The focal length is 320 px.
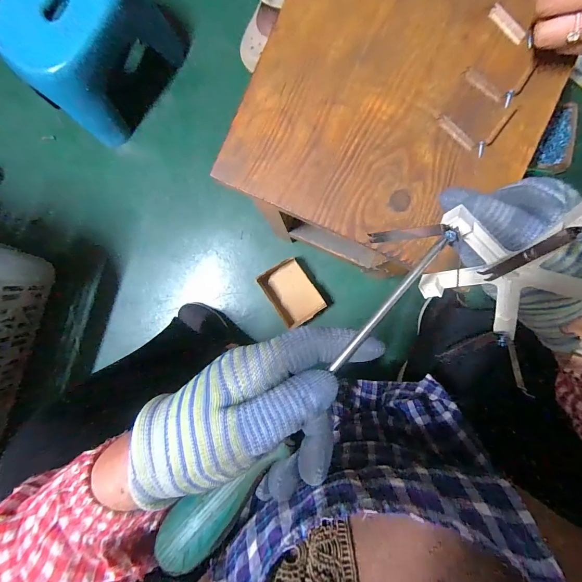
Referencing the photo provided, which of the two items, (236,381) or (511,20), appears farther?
(511,20)

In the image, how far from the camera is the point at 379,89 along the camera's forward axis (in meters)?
0.325

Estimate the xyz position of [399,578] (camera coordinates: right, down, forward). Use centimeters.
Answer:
(7.2, 19.0, 21.0)

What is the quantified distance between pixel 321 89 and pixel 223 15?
2.145 feet

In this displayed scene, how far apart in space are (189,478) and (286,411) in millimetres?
58

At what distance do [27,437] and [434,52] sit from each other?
110.7 cm

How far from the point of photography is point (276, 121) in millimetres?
333

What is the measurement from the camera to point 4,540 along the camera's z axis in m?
0.208

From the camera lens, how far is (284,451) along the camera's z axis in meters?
0.183

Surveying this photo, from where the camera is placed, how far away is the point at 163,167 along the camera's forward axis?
2.528ft

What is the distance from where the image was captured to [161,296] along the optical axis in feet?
2.470

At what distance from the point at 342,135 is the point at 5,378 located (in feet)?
2.825

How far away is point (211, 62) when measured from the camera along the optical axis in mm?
747

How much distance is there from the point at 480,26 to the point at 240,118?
25.7 centimetres

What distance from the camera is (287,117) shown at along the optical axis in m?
0.332

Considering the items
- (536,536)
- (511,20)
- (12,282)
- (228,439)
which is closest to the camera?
(228,439)

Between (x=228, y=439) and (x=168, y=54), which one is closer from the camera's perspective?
(x=228, y=439)

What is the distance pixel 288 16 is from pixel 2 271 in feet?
2.320

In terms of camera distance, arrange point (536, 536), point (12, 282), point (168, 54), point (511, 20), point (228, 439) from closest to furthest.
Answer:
point (228, 439) → point (536, 536) → point (511, 20) → point (12, 282) → point (168, 54)

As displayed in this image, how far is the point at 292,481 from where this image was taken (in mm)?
187

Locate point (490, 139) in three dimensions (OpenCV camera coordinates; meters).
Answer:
(0.200, -0.153, 0.318)

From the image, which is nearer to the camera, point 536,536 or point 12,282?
point 536,536

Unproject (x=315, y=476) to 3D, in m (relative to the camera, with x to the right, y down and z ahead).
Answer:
(0.014, 0.106, 0.181)
